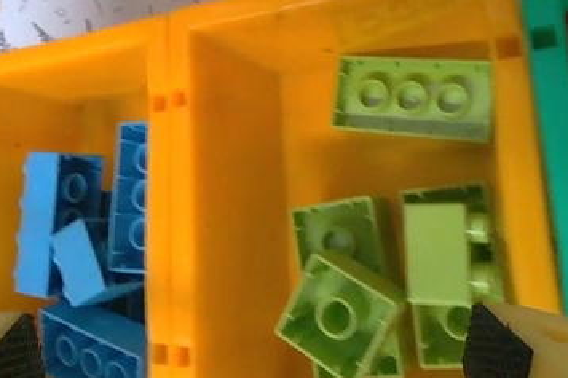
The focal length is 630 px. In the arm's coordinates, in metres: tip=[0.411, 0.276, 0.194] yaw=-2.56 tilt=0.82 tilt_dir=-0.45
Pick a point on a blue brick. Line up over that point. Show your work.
Blue brick: pixel (90, 284)
Going straight down, the gripper lands at: (433, 291)
Offset right in the image ≈ -0.140 m
Offset up in the image ≈ 0.001 m
Image right, in the arm's axes = (cos(yaw), sin(yaw)) = (cos(-2.56), sin(-2.56)) = (-0.836, -0.549)
Image up, in the arm's axes = (-sin(yaw), cos(yaw)) = (0.549, -0.836)
Move = offset right × image right + offset up × image up = -0.140 × (-0.836, -0.549) + 0.001 × (0.549, -0.836) = (0.118, 0.076) m
Target = tip + move = (0.411, 0.276) + (0.118, 0.076) = (0.529, 0.352) m
Distance to move = √(0.118² + 0.076²) = 0.140 m
Already lined up (within 0.02 m)? 0.140 ≥ 0.02, so no
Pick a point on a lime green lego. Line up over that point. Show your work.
Lime green lego: pixel (402, 96)
Going straight down, the gripper lands at: (433, 291)
Offset right in the image ≈ -0.015 m
Offset up in the image ≈ 0.074 m
Image right, in the arm's axes = (cos(yaw), sin(yaw)) = (cos(-2.56), sin(-2.56)) = (-0.836, -0.549)
Image up, in the arm's axes = (-sin(yaw), cos(yaw)) = (0.549, -0.836)
Move = offset right × image right + offset up × image up = -0.015 × (-0.836, -0.549) + 0.074 × (0.549, -0.836) = (0.053, -0.054) m
Target = tip + move = (0.411, 0.276) + (0.053, -0.054) = (0.464, 0.222) m
Distance to move = √(0.053² + (-0.054)²) = 0.076 m
Already lined up (within 0.02 m)? 0.076 ≥ 0.02, so no
